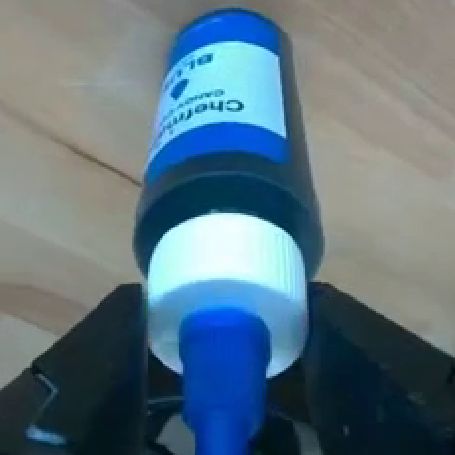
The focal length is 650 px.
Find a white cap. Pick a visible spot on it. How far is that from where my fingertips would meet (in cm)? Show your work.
Where the fingertips would meet: pixel (241, 320), depth ≈ 10.9 cm
White cap: pixel (225, 262), depth ≈ 9.7 cm
Forward = object depth - fingertip depth = 9.7 - 10.9 = -1.2 cm
Right of the fingertips ≈ -0.4 cm
Down from the fingertips ≈ -1.1 cm
Straight-line distance = √(forward² + right² + down²) = √((-1.2)² + (-0.4)² + (-1.1)²) = 1.7 cm
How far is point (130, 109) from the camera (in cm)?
18.7
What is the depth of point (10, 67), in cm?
18.1
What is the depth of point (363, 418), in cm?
7.9
